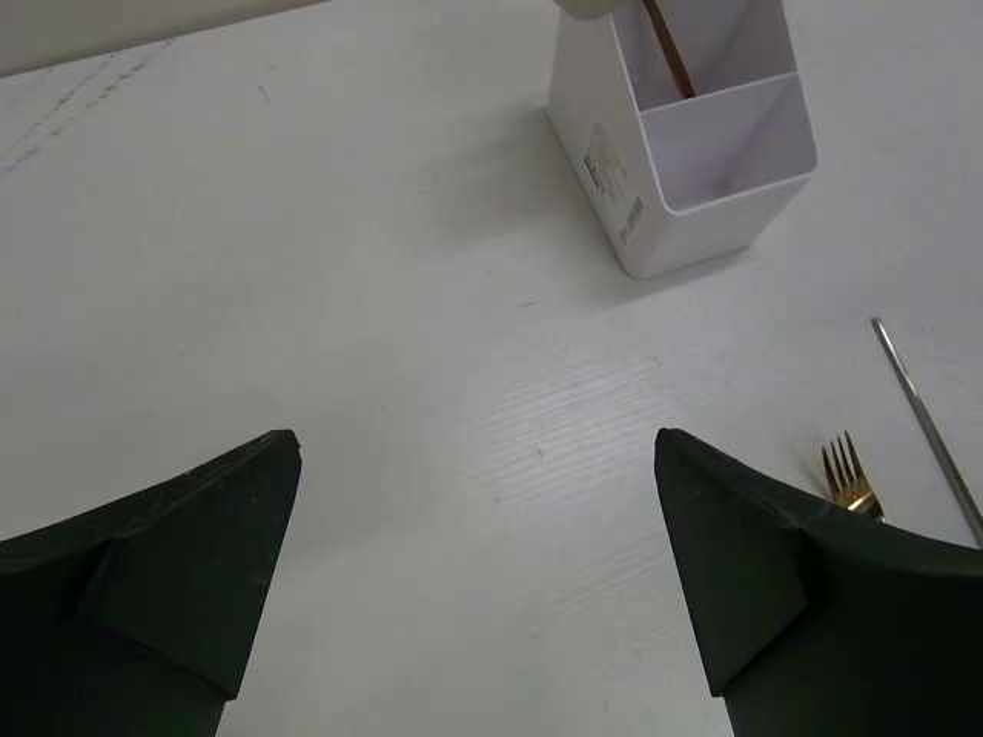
Input: left or right of the gripper, the white organiser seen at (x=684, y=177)?
Output: right
Input: Estimate the left/right move needed to align the gripper with the fork. [inches] Digits only. Count right as positive.
Output: 7.8
Input: Quick check: fingertips to the fork, along the approach axis, how far? [inches] Digits only.
Output: 2.9
Input: Does the TCP fall short of the white organiser after 7 inches along its heading? True or false?
Output: True
